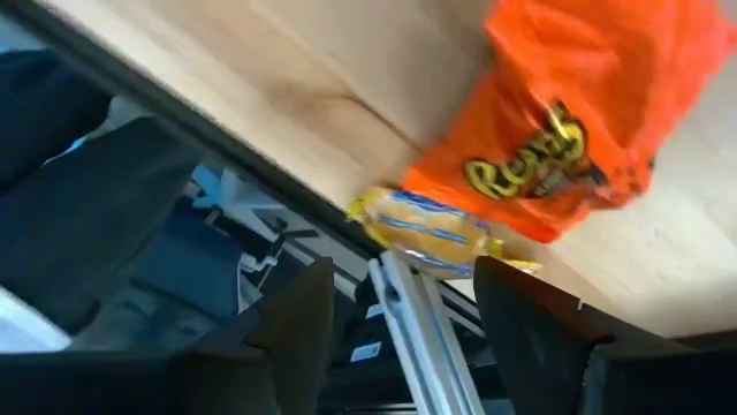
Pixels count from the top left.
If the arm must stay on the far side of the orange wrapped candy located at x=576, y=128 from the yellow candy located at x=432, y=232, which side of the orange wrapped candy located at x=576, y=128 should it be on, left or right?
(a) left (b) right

(b) right

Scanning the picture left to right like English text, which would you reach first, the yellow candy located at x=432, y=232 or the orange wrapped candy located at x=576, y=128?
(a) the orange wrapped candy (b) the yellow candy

(b) the yellow candy

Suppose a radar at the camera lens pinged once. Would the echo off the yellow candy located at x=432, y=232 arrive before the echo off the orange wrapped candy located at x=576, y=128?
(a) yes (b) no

(b) no

